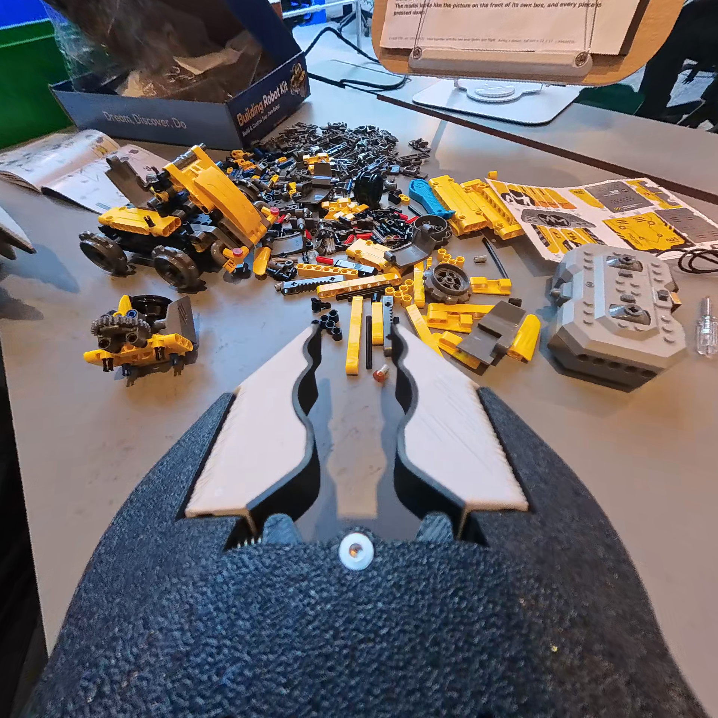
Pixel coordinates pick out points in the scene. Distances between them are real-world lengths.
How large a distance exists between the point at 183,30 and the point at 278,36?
0.139 m

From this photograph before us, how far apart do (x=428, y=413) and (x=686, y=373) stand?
21.7 centimetres

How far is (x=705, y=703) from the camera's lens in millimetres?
114

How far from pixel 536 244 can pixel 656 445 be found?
16.3 cm

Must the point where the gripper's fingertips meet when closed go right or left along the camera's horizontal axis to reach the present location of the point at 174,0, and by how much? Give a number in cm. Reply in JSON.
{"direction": "left", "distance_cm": 25.2}

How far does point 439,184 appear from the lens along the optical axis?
1.021 feet

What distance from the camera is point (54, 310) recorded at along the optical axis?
0.261 m

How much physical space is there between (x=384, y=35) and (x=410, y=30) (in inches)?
1.38

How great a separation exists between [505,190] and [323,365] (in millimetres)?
255

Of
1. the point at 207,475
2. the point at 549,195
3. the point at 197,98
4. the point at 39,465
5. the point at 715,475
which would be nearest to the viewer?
the point at 207,475

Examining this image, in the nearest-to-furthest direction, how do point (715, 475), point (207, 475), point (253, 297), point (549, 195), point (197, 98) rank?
1. point (207, 475)
2. point (715, 475)
3. point (253, 297)
4. point (549, 195)
5. point (197, 98)

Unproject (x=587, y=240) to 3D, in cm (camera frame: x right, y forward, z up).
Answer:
(20.1, 26.5, 10.4)

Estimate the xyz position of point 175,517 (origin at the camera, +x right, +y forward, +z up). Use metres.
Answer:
(-0.037, 0.060, -0.032)

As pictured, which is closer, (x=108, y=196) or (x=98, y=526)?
(x=98, y=526)

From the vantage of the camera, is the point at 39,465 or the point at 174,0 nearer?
the point at 39,465

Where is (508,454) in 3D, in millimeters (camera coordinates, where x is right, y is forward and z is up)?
(37, 74, -24)

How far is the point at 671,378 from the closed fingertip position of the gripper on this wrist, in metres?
0.204

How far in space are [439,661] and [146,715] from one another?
0.120 feet

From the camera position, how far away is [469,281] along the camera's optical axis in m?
0.232

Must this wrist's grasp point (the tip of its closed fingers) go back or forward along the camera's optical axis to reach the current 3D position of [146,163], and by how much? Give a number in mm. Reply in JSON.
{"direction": "forward", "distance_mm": 255}

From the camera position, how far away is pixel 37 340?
0.242 m

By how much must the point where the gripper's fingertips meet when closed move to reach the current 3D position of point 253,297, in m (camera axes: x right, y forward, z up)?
(-0.089, 0.104, 0.039)

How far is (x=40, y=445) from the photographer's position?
190 millimetres

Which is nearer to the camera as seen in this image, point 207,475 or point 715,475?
point 207,475

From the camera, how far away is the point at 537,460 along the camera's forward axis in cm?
7.3

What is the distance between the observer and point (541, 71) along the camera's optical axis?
0.359 m

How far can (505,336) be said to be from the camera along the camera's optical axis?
0.194 metres
